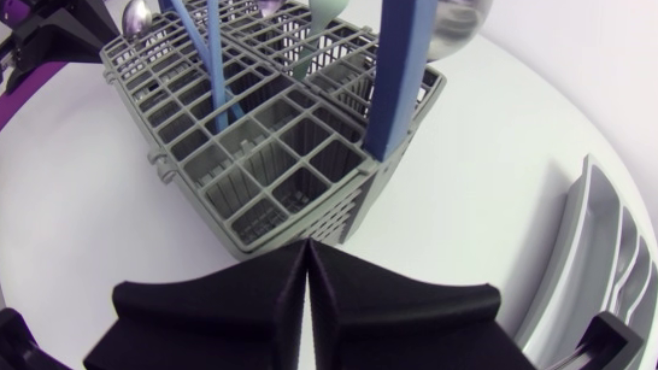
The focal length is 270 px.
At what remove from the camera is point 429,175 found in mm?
256

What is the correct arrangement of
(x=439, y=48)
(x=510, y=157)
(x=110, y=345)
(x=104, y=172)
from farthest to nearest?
(x=510, y=157)
(x=104, y=172)
(x=439, y=48)
(x=110, y=345)

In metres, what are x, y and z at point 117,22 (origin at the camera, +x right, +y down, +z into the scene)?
(-0.475, -0.367, 0.397)

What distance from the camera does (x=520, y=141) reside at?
298 millimetres

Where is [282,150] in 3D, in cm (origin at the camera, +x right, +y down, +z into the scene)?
(-1.9, -1.5, 11.2)

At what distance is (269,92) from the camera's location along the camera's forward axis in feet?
0.434

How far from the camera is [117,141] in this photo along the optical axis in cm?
24.2

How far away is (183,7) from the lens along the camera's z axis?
0.310 feet

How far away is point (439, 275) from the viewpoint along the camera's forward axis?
20.8 cm

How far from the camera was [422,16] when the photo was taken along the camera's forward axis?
2.44 inches

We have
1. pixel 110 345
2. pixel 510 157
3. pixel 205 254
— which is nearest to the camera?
pixel 110 345

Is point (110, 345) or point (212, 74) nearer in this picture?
point (110, 345)

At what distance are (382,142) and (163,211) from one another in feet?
0.668

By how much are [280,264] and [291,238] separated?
0.058ft

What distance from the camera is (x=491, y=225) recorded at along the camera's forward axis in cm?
23.4

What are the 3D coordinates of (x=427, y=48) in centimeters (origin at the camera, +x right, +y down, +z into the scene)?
(3.2, -4.3, 7.6)

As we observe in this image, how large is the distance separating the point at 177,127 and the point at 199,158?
28 mm

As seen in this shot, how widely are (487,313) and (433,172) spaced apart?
23.1 centimetres

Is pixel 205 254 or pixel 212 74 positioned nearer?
pixel 212 74

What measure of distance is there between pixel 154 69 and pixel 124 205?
14.9 centimetres

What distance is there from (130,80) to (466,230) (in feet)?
0.946

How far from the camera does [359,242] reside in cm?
21.7
